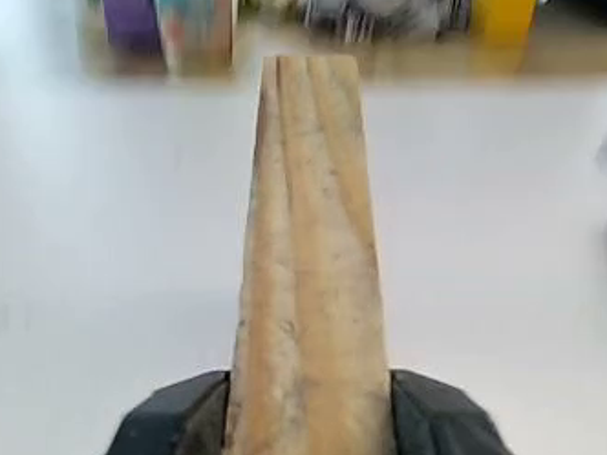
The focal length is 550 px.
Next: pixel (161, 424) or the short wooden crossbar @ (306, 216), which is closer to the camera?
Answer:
Pixel (161, 424).
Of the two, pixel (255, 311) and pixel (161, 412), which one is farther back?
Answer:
Pixel (255, 311).
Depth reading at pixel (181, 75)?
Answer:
0.524 meters.
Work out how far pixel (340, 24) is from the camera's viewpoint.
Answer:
0.633 meters.
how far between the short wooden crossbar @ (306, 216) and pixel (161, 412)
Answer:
0.062 meters.
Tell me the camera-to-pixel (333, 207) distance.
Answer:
0.128 meters.
